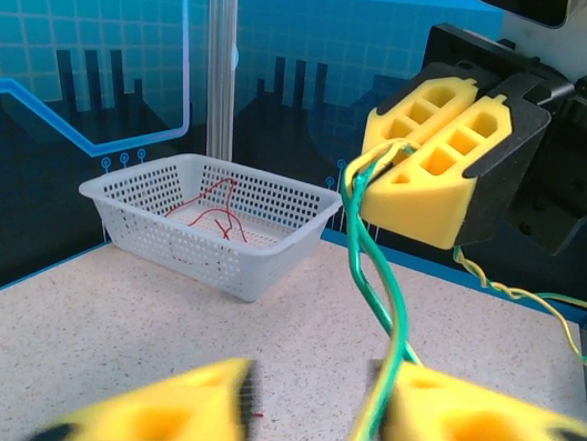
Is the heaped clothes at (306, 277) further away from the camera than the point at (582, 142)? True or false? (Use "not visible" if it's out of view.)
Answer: not visible
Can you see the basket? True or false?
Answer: True
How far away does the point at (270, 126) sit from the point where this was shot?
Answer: 854 millimeters
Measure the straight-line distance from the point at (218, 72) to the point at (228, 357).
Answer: 563 millimeters
